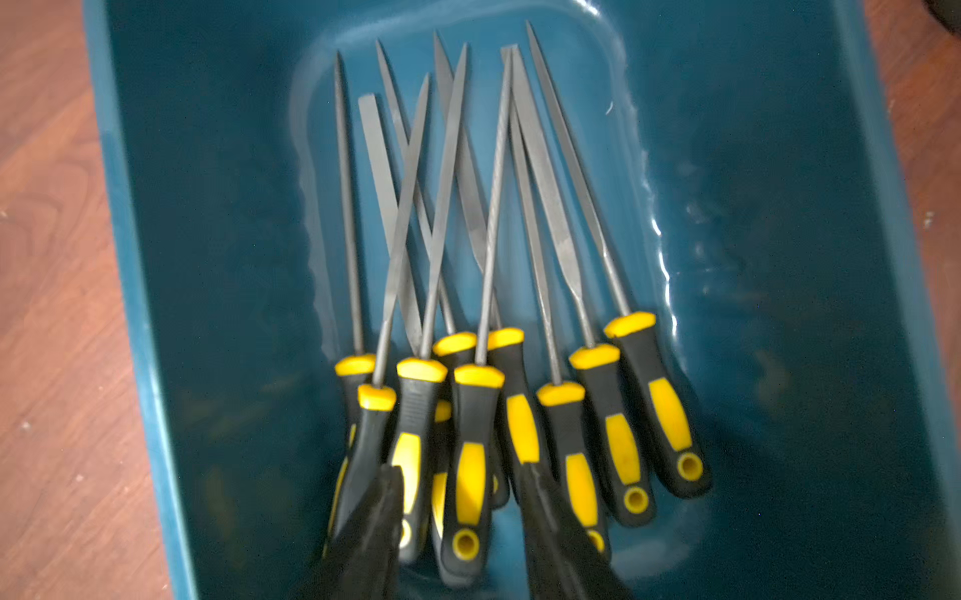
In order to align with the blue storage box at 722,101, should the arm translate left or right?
Right.
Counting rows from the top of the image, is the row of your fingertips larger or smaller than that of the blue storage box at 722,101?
Larger.
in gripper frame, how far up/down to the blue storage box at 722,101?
Up 9.2 cm.
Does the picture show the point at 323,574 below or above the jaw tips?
Below.
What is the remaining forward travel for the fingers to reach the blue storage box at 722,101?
~5.3 cm.
